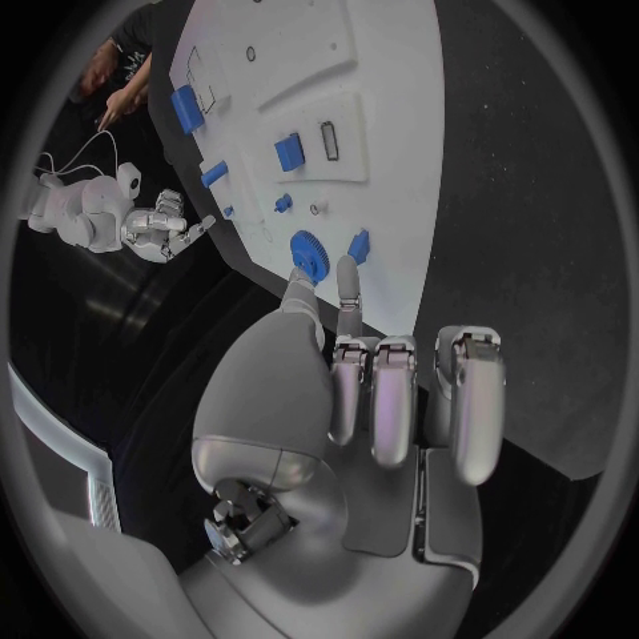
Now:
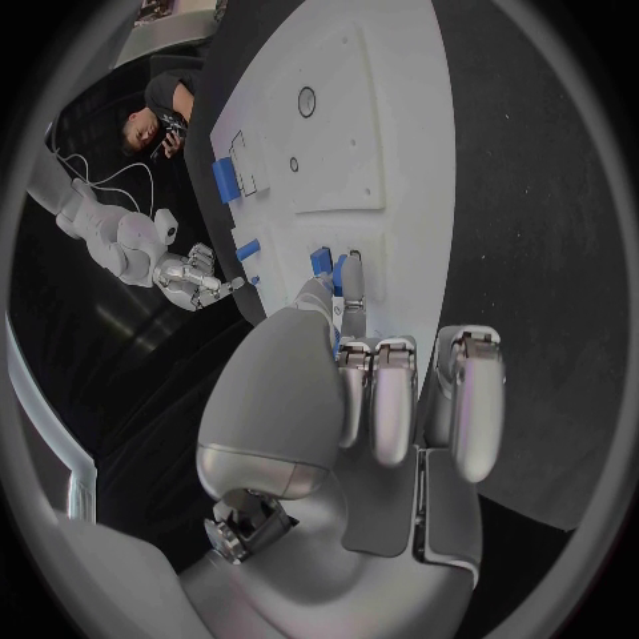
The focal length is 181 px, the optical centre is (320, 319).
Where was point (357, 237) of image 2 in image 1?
[328, 106]
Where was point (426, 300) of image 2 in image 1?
[421, 168]
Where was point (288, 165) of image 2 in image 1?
[244, 57]
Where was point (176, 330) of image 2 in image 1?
[164, 298]
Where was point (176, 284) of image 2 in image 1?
[144, 237]
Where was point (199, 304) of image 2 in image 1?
[169, 253]
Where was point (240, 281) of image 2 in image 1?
[210, 219]
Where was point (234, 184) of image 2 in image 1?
[196, 110]
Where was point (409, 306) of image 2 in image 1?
[400, 182]
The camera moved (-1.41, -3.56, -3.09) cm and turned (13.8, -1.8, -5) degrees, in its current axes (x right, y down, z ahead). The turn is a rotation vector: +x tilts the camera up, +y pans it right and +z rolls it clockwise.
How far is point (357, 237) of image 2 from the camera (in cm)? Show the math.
Same point in image 1: (328, 106)
Lens distortion: too large to triangulate
Depth by eye ≈ 14.5 cm
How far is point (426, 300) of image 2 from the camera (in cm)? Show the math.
Same point in image 1: (421, 168)
Lens distortion: too large to triangulate
Depth by eye ≈ 13.3 cm
